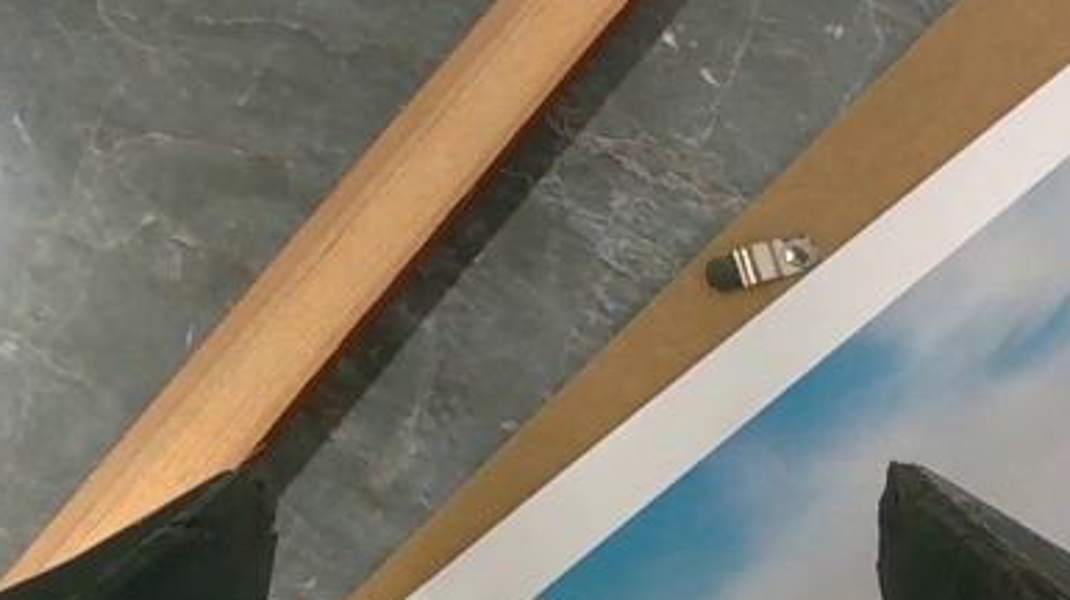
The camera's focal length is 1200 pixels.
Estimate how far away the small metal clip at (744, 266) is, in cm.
24.2
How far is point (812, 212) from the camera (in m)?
0.23
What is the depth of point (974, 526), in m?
0.12
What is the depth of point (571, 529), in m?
0.22
